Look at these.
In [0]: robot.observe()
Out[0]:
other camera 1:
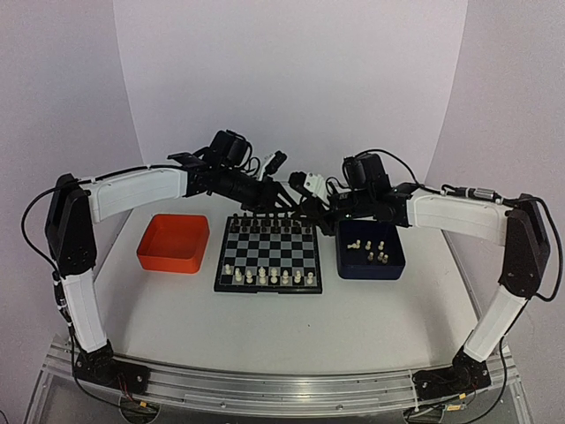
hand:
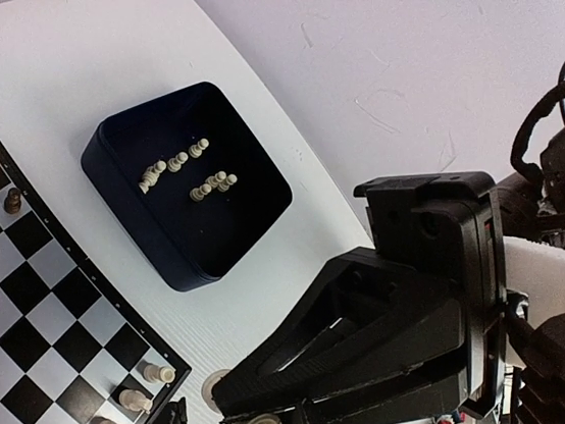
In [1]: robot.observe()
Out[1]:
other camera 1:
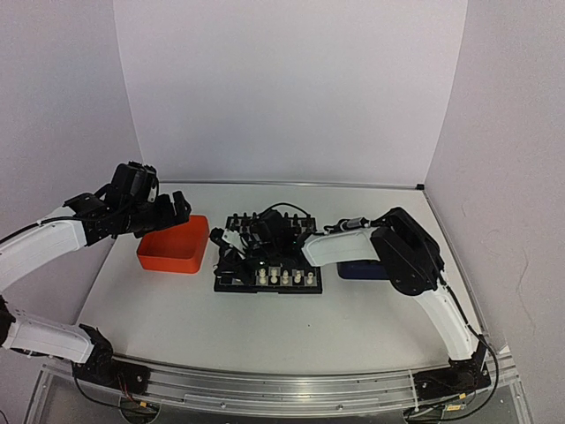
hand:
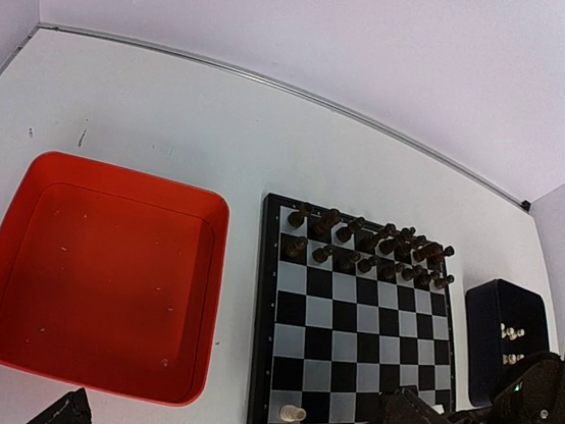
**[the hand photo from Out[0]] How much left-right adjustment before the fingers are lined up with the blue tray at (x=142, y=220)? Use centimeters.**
8.8 to the left

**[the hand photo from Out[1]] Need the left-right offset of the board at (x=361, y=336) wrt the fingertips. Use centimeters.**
13.0 to the right

